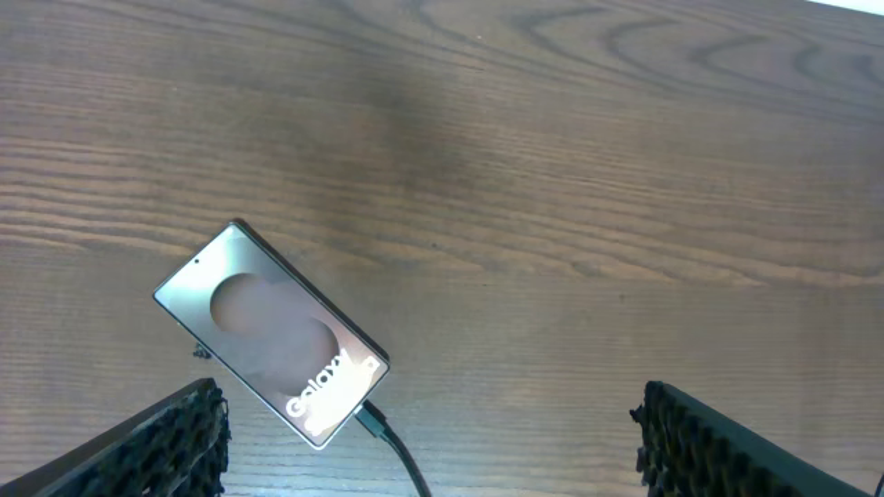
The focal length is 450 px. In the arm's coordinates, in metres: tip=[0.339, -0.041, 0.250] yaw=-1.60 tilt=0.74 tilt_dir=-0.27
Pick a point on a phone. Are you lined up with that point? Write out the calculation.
Phone: pixel (241, 298)
Spot straight below the gripper: (370, 379)
Gap right in the picture ≈ -0.097 m
Gap up in the picture ≈ 0.056 m
Picture right, in the arm's axes = (cos(yaw), sin(yaw)) = (cos(-1.60), sin(-1.60)) = (-0.029, -1.000)
Picture up, in the arm's axes = (-sin(yaw), cos(yaw)) = (1.000, -0.029)
Move = gap right × picture right + gap up × picture up = -0.097 × (-0.029, -1.000) + 0.056 × (1.000, -0.029) = (0.059, 0.095) m
Target = tip + move = (0.339, -0.041) + (0.059, 0.095) = (0.398, 0.054) m
Length of the move = √(0.059² + 0.095²) = 0.112 m
Lined up (within 0.02 m)? 0.112 ≥ 0.02, so no
